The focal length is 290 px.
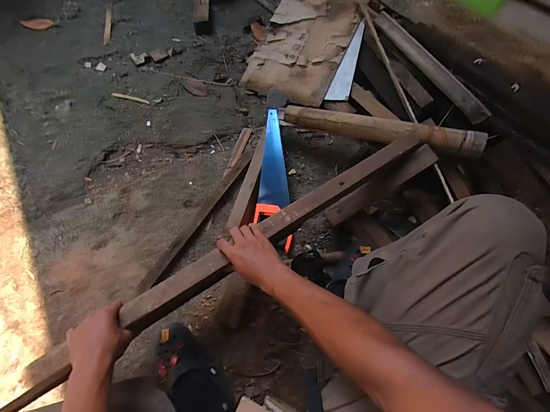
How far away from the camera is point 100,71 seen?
111.4 centimetres

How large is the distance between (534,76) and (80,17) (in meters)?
1.657

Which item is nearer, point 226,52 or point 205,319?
point 205,319

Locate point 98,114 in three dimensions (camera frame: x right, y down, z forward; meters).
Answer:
(-0.630, -0.326, 1.028)

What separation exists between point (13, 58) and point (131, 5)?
0.517 m

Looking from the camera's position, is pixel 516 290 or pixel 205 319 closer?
pixel 516 290

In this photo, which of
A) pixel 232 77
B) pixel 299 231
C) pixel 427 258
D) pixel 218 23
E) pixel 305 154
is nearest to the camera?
pixel 427 258

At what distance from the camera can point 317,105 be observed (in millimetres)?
992

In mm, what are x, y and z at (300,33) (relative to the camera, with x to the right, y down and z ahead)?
(93, -632, 1055)

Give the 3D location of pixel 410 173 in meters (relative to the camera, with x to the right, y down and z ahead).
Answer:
(0.351, -0.083, 0.743)

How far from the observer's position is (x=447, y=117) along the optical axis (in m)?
0.828

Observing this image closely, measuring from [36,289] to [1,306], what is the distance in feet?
0.283

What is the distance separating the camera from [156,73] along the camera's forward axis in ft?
3.623

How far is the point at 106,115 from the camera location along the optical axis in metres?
1.030

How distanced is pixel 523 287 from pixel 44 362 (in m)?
0.699

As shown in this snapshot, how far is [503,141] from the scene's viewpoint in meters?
0.773

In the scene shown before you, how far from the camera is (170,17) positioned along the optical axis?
4.027ft

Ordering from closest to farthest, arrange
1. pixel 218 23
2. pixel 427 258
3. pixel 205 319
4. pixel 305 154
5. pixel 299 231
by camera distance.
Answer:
pixel 427 258 → pixel 205 319 → pixel 299 231 → pixel 305 154 → pixel 218 23

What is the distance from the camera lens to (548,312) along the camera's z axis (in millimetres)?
681

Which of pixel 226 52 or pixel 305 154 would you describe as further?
pixel 226 52

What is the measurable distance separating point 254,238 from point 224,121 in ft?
2.034

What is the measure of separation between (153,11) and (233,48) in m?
0.430

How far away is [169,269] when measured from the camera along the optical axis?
31.01 inches
